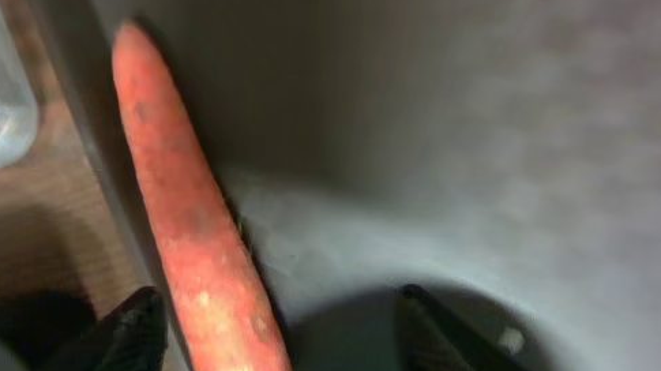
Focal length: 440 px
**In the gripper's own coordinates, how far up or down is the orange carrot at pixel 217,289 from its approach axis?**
down: 2.3 cm

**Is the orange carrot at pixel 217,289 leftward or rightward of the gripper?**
left

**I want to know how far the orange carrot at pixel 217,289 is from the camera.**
approximately 13.2 cm

